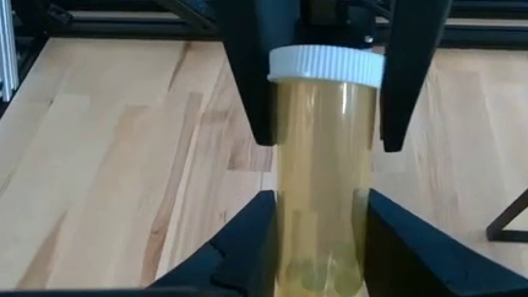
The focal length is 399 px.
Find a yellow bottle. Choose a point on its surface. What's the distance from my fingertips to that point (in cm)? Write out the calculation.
Where the fingertips would meet: at (320, 205), depth ≈ 10.9 cm
Yellow bottle: at (320, 211), depth ≈ 9.0 cm
Forward = object depth - fingertip depth = 9.0 - 10.9 = -1.9 cm
Right of the fingertips ≈ -0.2 cm
Down from the fingertips ≈ -0.2 cm
Total distance = √(forward² + right² + down²) = √((-1.9)² + (-0.2)² + (-0.2)²) = 1.9 cm
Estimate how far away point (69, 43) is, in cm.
50.6
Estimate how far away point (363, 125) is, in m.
0.090
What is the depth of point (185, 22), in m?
0.491
